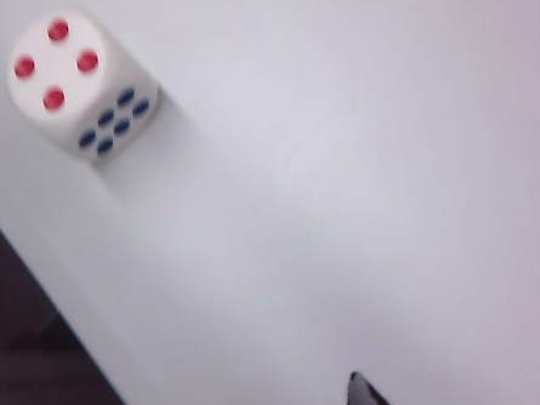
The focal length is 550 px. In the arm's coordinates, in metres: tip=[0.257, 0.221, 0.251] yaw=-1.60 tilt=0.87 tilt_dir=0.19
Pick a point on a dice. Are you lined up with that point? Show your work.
Dice: at (78, 81)
Going straight down, the gripper lands at: (302, 346)
Gap right in the picture ≈ -0.133 m
Gap up in the picture ≈ 0.165 m
Picture right, in the arm's axes = (cos(yaw), sin(yaw)) = (cos(-1.60), sin(-1.60)) = (-0.029, -1.000)
Picture up, in the arm's axes = (-sin(yaw), cos(yaw)) = (1.000, -0.029)
Move = gap right × picture right + gap up × picture up = -0.133 × (-0.029, -1.000) + 0.165 × (1.000, -0.029) = (0.169, 0.128) m
Goal = tip + move = (0.257, 0.221) + (0.169, 0.128) = (0.426, 0.349) m
Distance to move = √(0.169² + 0.128²) = 0.212 m
Lined up (within 0.02 m)? 0.212 ≥ 0.02, so no
